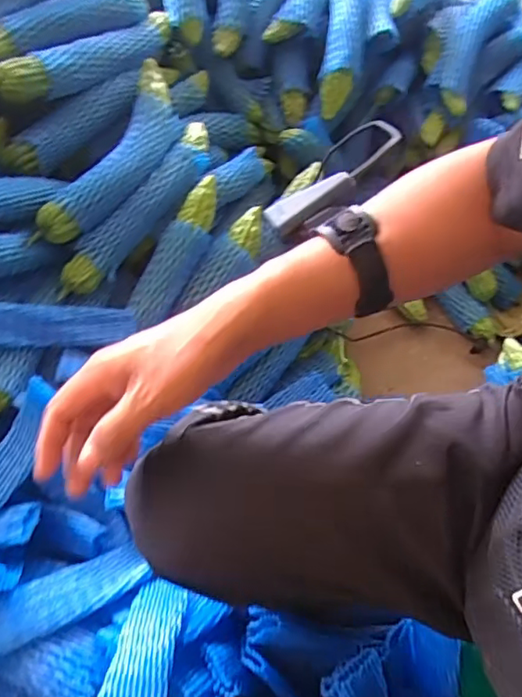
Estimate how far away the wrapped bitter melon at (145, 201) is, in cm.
76.6
